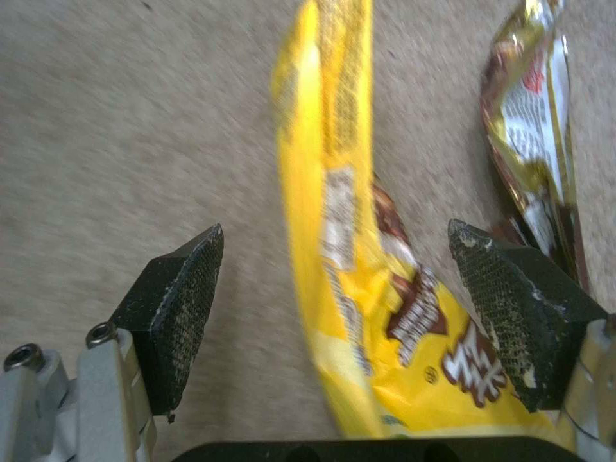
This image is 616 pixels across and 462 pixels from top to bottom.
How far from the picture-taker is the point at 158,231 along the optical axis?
0.157m

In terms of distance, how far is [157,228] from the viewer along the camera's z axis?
157 mm

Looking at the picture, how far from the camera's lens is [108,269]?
5.78 inches
